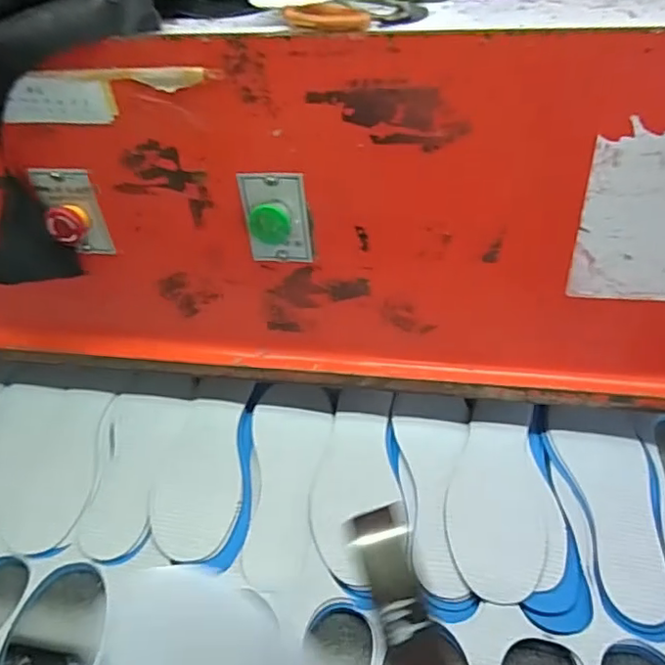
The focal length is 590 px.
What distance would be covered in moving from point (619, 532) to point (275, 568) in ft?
1.12

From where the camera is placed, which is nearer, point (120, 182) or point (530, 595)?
point (530, 595)

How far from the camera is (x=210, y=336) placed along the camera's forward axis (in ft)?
2.25

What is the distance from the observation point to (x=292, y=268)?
598mm

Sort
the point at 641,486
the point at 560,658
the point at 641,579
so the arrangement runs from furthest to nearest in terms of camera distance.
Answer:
1. the point at 641,486
2. the point at 641,579
3. the point at 560,658

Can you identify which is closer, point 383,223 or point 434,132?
point 434,132

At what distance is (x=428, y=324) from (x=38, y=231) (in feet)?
1.34

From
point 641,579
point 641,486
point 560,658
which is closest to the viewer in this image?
point 560,658

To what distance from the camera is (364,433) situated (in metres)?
0.66

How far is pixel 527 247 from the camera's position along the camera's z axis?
0.53 metres

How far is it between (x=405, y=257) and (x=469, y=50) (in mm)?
185

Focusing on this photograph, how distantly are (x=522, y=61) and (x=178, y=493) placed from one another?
515 mm

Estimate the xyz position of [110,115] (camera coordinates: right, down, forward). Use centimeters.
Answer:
(-19.4, -18.8, 54.4)

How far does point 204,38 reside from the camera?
480 millimetres

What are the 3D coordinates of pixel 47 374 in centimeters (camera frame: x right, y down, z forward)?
(-37.3, 5.7, 79.2)

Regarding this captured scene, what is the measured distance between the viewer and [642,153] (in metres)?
0.46

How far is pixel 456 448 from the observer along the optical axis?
0.63m

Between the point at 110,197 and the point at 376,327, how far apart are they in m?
0.32

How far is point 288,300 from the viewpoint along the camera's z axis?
0.62 meters

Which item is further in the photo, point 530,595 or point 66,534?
point 66,534

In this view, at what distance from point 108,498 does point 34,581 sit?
0.340 ft

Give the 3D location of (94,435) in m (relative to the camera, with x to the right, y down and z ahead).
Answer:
(-0.283, 0.125, 0.709)

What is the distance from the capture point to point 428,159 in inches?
19.80
